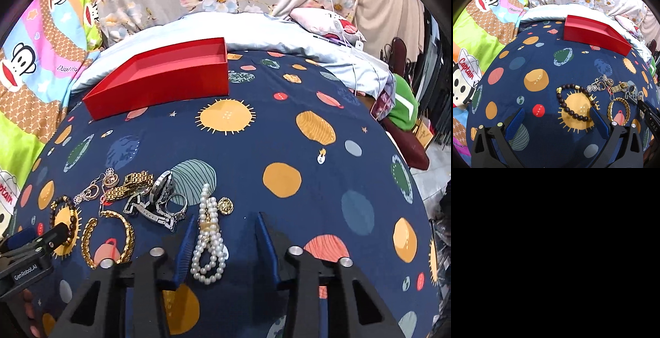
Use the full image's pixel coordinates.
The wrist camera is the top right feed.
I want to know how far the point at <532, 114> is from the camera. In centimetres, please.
It's roughly 11.1 cm from the lens.
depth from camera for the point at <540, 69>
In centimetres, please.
Depth: 15.5 cm.
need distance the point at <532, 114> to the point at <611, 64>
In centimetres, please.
Estimated: 21.6 cm.
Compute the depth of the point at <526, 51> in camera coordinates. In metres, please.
Its depth is about 0.187 m.
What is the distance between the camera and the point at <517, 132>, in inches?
Looks like 3.7 in.
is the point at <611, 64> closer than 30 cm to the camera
Yes
